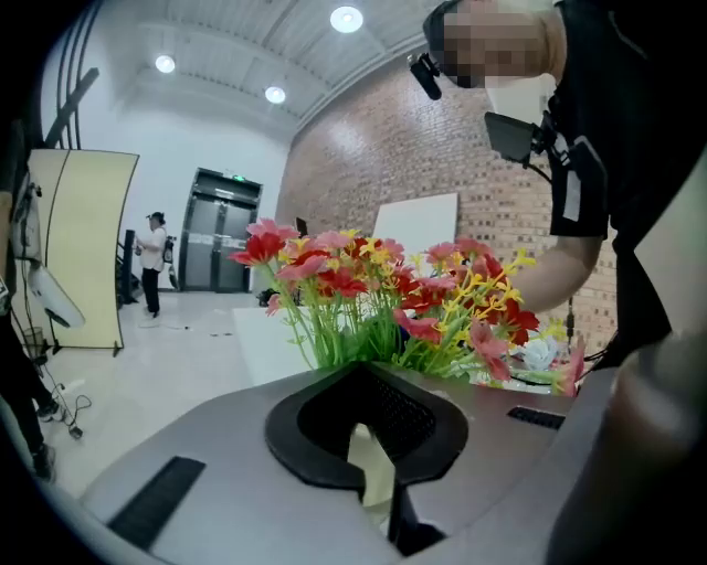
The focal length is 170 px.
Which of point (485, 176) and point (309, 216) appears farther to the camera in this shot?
point (309, 216)

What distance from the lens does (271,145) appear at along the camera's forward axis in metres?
4.024

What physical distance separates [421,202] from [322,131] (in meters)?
3.536

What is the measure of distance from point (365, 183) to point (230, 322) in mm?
2917

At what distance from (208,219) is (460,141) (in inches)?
216.28

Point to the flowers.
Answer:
[387, 299]

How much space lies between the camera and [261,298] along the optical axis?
324.5 cm

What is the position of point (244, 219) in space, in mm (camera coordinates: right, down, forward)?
(-3235, -1811, 4119)

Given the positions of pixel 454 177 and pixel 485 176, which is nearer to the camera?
pixel 485 176

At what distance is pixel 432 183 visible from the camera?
1511 mm

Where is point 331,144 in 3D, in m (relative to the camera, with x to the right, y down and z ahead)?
(-0.516, -2.811, 2.818)

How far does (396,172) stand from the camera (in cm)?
181.5

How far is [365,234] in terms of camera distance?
6.941 ft

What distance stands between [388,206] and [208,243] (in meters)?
4.667

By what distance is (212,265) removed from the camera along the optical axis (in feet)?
12.126

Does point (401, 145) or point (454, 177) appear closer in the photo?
point (454, 177)

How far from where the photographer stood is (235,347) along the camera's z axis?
159.5cm

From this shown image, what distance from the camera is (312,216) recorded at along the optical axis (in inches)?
120.72
